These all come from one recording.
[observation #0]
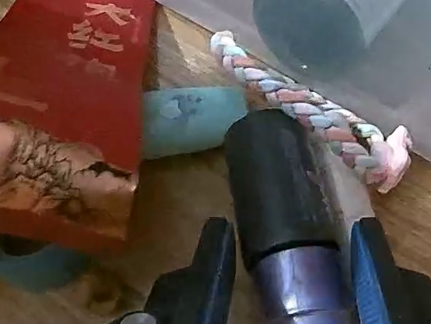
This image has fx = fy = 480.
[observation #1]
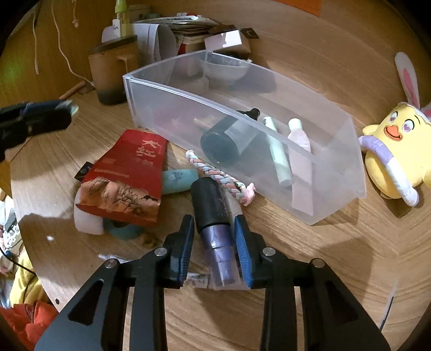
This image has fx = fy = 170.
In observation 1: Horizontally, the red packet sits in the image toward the left.
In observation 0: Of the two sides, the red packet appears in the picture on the left.
